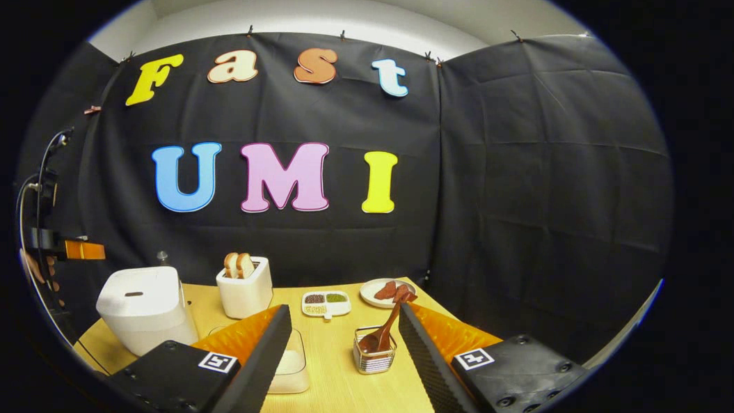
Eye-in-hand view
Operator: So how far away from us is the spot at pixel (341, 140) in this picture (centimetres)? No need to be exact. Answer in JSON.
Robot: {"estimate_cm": 94}
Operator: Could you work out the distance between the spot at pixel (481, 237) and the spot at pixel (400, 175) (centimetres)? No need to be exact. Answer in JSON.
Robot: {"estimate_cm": 52}
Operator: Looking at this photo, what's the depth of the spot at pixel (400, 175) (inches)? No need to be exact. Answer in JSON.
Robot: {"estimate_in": 42}
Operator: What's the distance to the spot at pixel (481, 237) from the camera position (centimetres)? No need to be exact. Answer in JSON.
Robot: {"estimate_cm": 96}
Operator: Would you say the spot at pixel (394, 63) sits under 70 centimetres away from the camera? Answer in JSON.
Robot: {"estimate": false}
